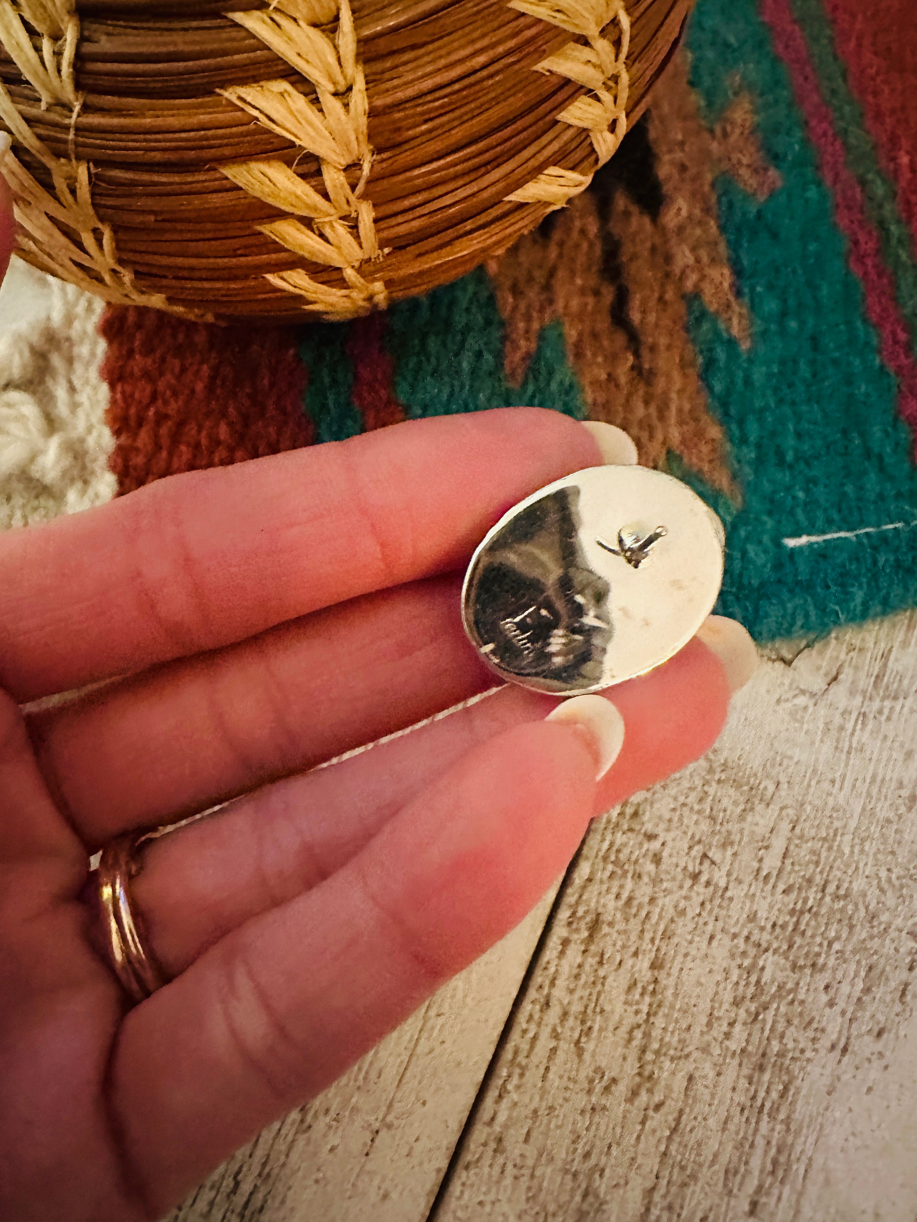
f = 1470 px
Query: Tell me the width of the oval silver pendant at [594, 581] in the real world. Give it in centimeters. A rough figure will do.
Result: Around 2 cm
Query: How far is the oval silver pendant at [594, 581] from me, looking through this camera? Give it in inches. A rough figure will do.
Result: Around 6 in
